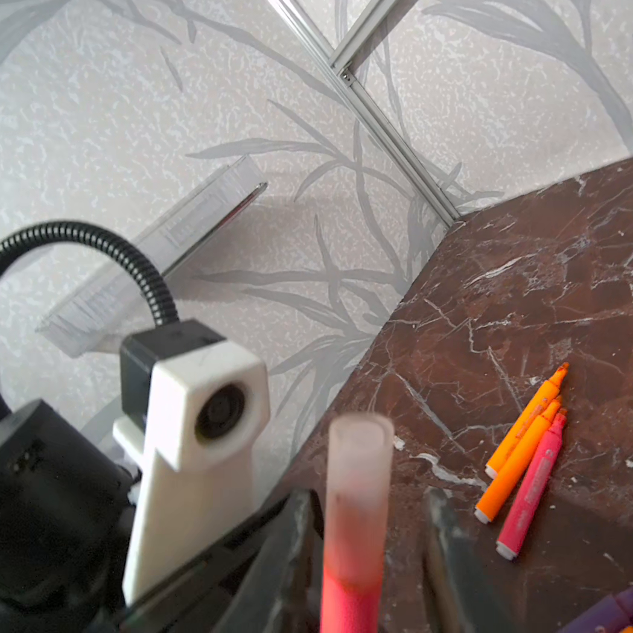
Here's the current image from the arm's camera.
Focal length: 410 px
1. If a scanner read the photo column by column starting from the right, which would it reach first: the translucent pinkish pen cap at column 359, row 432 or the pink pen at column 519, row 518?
the pink pen
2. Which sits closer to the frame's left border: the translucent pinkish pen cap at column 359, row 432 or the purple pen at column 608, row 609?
the translucent pinkish pen cap
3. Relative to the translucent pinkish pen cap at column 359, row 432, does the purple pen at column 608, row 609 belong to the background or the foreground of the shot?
the background
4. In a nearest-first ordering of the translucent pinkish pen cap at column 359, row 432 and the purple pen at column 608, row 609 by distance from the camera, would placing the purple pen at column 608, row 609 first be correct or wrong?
wrong
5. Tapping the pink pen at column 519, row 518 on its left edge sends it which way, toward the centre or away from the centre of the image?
away from the centre
